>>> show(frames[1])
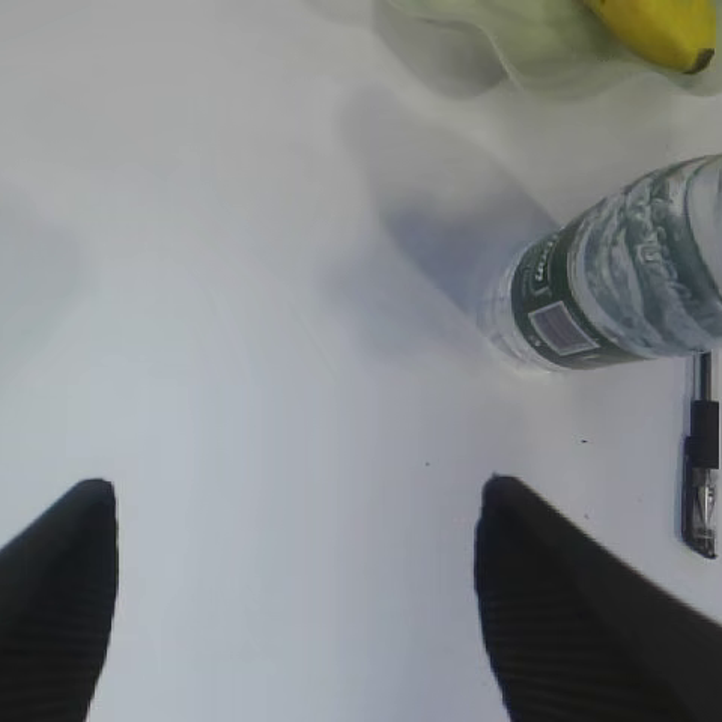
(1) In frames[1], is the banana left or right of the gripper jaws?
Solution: right
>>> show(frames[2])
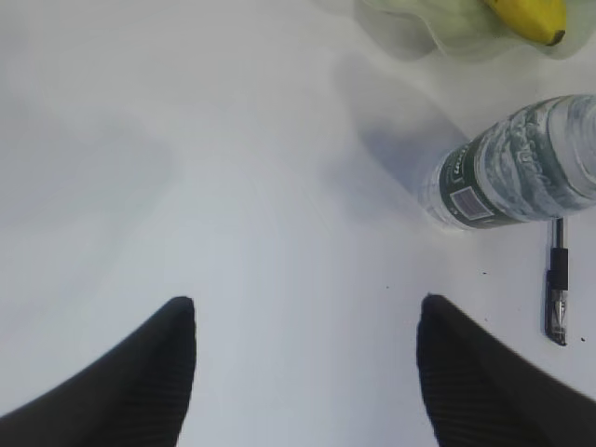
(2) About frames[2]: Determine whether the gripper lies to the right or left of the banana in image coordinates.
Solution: left
